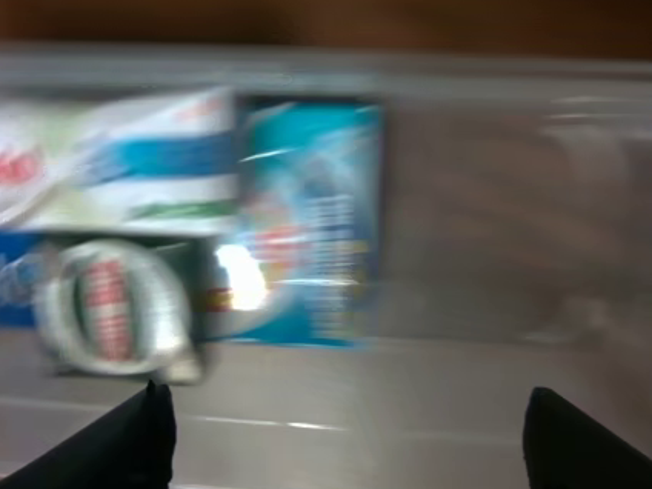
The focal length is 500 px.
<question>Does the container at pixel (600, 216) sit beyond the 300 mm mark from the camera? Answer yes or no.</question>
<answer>no</answer>
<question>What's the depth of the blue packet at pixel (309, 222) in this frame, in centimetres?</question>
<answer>roughly 20.3 cm</answer>
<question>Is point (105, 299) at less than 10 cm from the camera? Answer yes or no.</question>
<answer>no</answer>
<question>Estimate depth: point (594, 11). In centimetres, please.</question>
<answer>roughly 20.1 cm</answer>
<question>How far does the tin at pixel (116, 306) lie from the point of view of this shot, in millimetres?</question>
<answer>roughly 197 mm</answer>
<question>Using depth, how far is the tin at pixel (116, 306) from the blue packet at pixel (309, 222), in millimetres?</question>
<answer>roughly 82 mm</answer>
